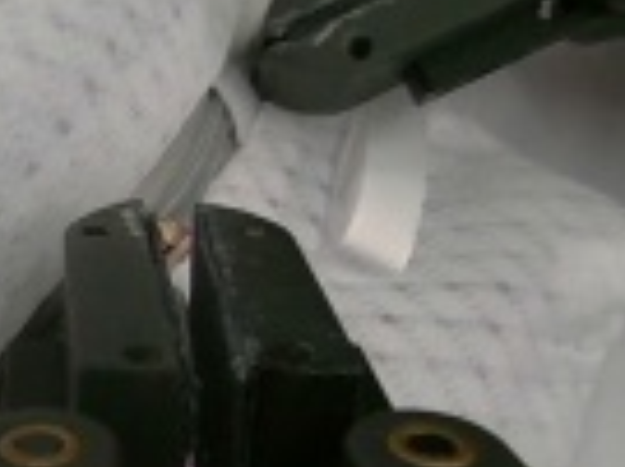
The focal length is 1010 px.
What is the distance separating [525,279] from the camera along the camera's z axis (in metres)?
0.16

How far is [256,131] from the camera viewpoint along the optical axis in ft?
0.50

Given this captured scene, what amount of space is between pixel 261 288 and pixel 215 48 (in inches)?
2.63

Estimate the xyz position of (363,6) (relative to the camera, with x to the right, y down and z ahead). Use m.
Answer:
(0.006, -0.030, 0.139)

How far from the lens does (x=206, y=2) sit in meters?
0.15

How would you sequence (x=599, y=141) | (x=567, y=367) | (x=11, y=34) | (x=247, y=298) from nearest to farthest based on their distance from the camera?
(x=247, y=298) < (x=11, y=34) < (x=567, y=367) < (x=599, y=141)

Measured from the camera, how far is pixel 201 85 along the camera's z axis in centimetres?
14.4

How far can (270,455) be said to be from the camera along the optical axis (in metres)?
0.08

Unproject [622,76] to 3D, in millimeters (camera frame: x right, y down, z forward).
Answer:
(66, -34, 246)

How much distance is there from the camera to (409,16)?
0.14 m

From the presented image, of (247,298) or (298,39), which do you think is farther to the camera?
(298,39)

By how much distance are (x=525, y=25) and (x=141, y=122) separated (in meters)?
0.05

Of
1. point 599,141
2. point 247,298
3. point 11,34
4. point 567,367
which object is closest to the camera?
point 247,298

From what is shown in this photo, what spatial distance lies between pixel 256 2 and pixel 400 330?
5.4cm

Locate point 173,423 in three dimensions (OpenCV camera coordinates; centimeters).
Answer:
(-1.1, 1.5, 8.1)

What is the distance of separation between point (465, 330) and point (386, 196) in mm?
22

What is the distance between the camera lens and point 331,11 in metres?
0.14

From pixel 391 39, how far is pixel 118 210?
0.05 meters

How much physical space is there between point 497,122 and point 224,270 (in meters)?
0.12

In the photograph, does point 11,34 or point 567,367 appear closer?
point 11,34

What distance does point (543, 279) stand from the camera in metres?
0.16

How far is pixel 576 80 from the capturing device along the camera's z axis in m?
0.23

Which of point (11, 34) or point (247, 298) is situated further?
point (11, 34)
